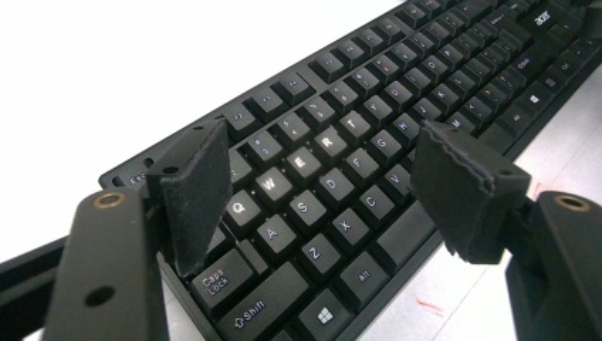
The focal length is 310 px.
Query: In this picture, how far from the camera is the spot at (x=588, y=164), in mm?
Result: 200 mm or so.
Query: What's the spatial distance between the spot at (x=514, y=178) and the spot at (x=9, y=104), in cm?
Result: Around 23.6 cm, point to point.
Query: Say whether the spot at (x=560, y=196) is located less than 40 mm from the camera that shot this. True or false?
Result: False.
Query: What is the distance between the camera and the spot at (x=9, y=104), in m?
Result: I'd say 0.169 m.
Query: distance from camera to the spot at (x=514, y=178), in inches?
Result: Roughly 2.9 in.
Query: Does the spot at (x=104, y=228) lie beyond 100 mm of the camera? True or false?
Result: False.
